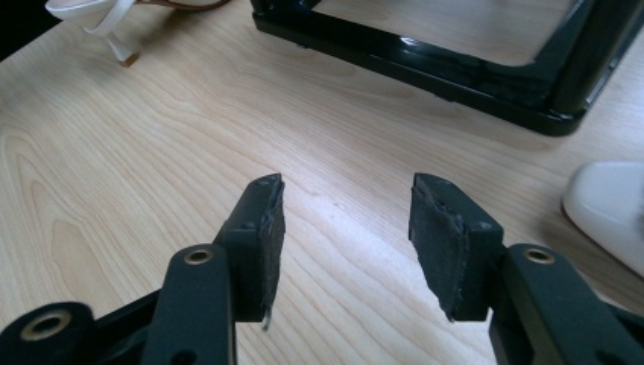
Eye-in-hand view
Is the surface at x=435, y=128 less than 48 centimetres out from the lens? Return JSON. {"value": true}
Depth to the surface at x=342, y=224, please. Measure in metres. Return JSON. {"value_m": 0.181}
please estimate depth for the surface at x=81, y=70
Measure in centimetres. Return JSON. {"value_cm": 35.0}
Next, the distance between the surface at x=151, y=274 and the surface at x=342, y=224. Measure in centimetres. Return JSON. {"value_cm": 11.7}
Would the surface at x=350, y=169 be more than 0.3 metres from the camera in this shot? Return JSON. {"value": false}
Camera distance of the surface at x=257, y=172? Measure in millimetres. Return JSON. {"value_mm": 215}
